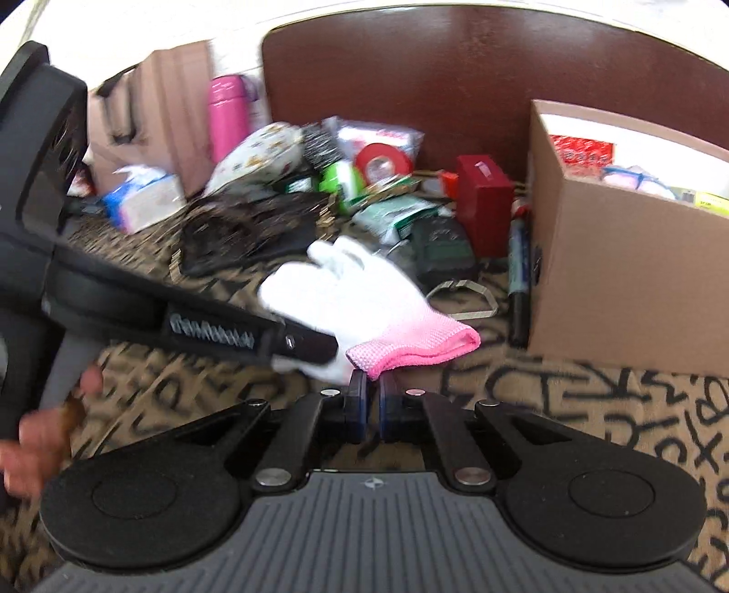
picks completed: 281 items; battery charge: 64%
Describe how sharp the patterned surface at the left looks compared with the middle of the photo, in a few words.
Blurrier at the left, sharper in the middle.
Can you see whether the point near (141, 201) or the pink cuff near (410, 342) is farther from the camera?
the point near (141, 201)
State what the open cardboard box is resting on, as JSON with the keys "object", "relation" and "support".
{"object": "open cardboard box", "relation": "on", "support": "patterned cloth"}
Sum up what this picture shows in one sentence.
A black gripper is at a white glove with a pink cuff on a patterned cloth, with a pile of assorted items and an open cardboard box behind it.
Between the pink cuff near (410, 342) and the point near (141, 201), what's the distance? (Unit: inches)
about 18.2 inches
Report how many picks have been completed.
281 items have been picked so far.
Which sits closer to the camera, the surface at (454, 444) or the surface at (222, 407), in this frame?
the surface at (454, 444)
